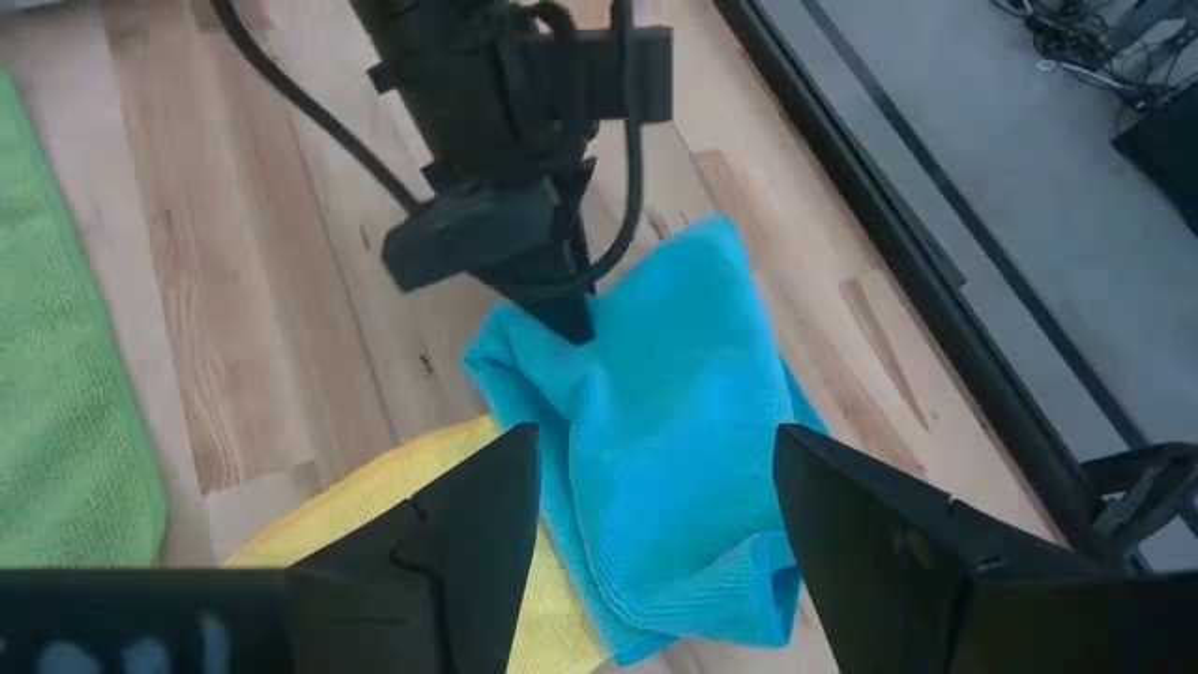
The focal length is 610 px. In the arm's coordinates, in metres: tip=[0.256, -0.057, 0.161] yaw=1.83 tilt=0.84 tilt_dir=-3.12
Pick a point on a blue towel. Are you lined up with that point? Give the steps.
Blue towel: at (659, 403)
Going straight down, the gripper lands at: (523, 552)
Offset right in the picture ≈ 0.051 m
Offset up in the picture ≈ 0.061 m
Picture right, in the arm's axes = (cos(yaw), sin(yaw)) = (cos(1.83), sin(1.83)) = (-0.256, 0.967)
Picture up, in the arm's axes = (-sin(yaw), cos(yaw)) = (-0.967, -0.256)
Move = offset right × picture right + offset up × picture up = 0.051 × (-0.256, 0.967) + 0.061 × (-0.967, -0.256) = (-0.072, 0.034) m
Target = tip + move = (0.256, -0.057) + (-0.072, 0.034) = (0.184, -0.023) m
Length of the move = √((-0.072)² + 0.034²) = 0.080 m
Lined up (within 0.02 m)? 0.080 ≥ 0.02, so no
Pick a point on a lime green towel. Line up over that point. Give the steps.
Lime green towel: at (81, 485)
Going straight down, the gripper lands at: (523, 552)
Offset right in the picture ≈ -0.175 m
Offset up in the picture ≈ 0.019 m
Picture right, in the arm's axes = (cos(yaw), sin(yaw)) = (cos(1.83), sin(1.83)) = (-0.256, 0.967)
Picture up, in the arm's axes = (-sin(yaw), cos(yaw)) = (-0.967, -0.256)
Move = offset right × picture right + offset up × picture up = -0.175 × (-0.256, 0.967) + 0.019 × (-0.967, -0.256) = (0.026, -0.174) m
Target = tip + move = (0.256, -0.057) + (0.026, -0.174) = (0.282, -0.231) m
Length of the move = √(0.026² + (-0.174)²) = 0.176 m
Already lined up (within 0.02 m)? 0.176 ≥ 0.02, so no
